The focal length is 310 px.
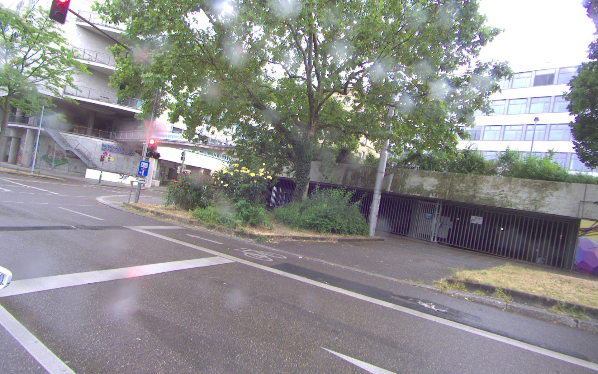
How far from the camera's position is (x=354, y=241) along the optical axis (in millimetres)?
13153

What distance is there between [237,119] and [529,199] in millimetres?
17690

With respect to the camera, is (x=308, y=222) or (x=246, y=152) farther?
(x=246, y=152)

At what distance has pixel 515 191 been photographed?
15529 mm

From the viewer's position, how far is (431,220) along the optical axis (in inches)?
746

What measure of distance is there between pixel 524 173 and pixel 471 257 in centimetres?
601

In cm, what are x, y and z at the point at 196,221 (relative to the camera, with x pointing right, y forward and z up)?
(-373, 1103, -91)

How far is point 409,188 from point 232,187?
11.9 metres

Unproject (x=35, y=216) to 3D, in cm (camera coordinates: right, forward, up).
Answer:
(-729, 846, -56)

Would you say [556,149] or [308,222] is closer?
[308,222]

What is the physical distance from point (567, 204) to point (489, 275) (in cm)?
974

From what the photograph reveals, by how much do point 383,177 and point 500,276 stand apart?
24.7 feet

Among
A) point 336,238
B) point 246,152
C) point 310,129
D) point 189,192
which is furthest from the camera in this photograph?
point 246,152

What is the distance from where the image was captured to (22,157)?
3973 cm

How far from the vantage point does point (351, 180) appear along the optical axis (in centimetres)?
2150

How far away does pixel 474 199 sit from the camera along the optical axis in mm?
16530

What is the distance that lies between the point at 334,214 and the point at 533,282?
22.8ft

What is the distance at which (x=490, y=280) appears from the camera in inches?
281

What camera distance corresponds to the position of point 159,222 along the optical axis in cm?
1071

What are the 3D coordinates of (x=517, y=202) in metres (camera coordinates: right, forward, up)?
(10.84, 15.37, -0.34)

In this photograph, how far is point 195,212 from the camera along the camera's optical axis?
13.7 m

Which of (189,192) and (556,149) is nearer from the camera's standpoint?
(189,192)

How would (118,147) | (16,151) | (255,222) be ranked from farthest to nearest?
(16,151)
(118,147)
(255,222)
